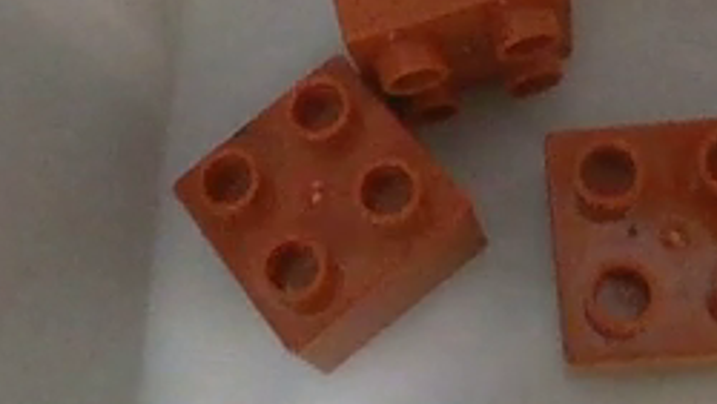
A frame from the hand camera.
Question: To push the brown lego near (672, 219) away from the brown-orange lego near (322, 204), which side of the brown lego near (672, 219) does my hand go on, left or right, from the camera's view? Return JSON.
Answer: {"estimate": "left"}

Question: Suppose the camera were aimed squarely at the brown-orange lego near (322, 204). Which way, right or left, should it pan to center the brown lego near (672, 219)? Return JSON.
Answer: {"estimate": "right"}

